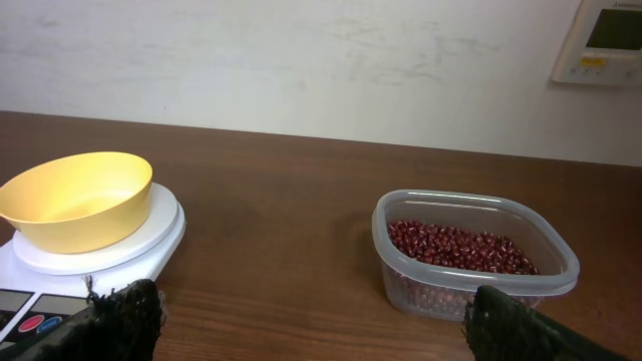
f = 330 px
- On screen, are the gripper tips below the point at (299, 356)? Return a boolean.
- False.
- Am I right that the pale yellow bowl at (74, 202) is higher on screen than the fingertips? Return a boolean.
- True.
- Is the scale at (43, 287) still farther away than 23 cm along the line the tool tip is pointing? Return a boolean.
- False
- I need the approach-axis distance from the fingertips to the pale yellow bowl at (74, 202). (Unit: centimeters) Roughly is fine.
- Looks like 22 cm.
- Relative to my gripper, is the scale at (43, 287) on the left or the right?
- left
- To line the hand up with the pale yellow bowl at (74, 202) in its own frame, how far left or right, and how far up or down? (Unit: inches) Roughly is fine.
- Move 10 in left and 3 in down.
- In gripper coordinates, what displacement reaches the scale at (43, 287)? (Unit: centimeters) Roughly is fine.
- Move 23 cm left, 12 cm down and 13 cm forward.
